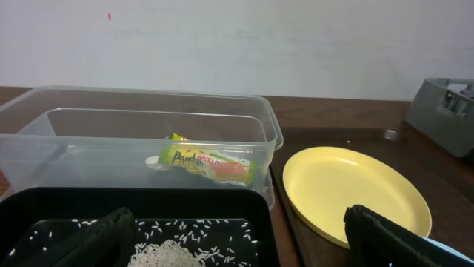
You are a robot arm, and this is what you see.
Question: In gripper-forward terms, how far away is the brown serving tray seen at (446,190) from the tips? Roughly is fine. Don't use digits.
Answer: two hundred sixteen millimetres

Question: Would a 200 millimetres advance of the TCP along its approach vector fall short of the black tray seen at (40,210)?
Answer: no

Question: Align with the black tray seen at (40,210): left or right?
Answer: left

